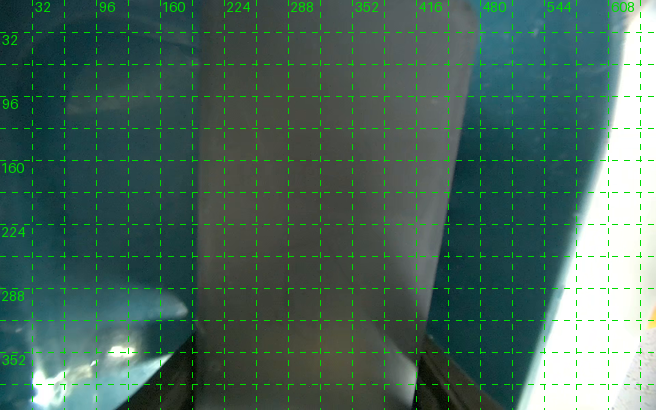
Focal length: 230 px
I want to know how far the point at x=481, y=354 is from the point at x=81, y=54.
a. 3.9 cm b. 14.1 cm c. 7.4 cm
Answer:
b. 14.1 cm
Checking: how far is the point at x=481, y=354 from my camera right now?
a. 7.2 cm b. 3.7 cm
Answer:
a. 7.2 cm
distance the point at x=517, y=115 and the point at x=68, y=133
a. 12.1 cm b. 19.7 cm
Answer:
a. 12.1 cm
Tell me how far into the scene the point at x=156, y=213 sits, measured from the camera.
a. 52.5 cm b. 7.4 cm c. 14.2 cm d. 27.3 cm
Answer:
b. 7.4 cm
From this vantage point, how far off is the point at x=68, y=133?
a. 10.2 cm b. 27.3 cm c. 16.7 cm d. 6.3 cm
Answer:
d. 6.3 cm
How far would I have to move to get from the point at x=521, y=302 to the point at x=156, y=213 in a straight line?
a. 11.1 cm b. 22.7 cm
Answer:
a. 11.1 cm
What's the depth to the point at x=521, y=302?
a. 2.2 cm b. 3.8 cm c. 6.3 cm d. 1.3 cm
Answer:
c. 6.3 cm
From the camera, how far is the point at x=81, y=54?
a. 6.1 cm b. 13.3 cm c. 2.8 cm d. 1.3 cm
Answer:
a. 6.1 cm
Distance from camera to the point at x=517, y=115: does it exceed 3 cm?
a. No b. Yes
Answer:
b. Yes
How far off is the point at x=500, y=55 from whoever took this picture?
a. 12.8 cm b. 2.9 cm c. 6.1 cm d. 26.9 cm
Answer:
c. 6.1 cm
